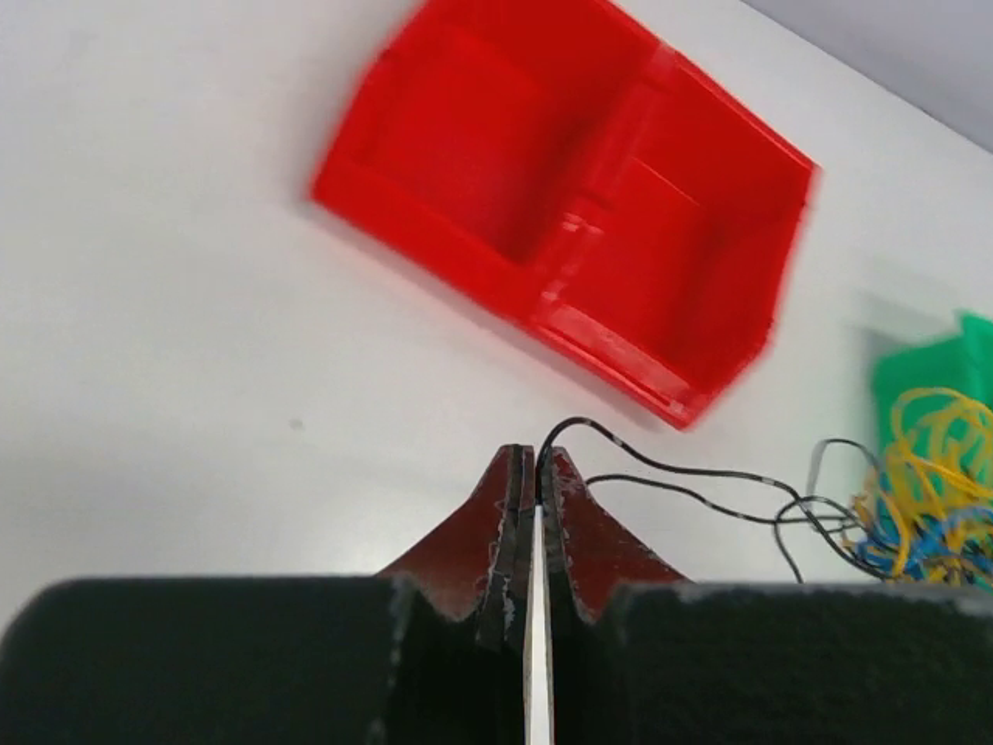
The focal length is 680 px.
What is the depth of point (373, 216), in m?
0.329
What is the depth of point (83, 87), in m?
0.320
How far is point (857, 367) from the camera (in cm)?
49.6
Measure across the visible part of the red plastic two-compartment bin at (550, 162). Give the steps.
Actual size ≈ 23.4 cm
Edges: (384, 51), (777, 301)
Size in the image = sqrt((777 - 384)^2 + (301 - 51)^2) = 466 px
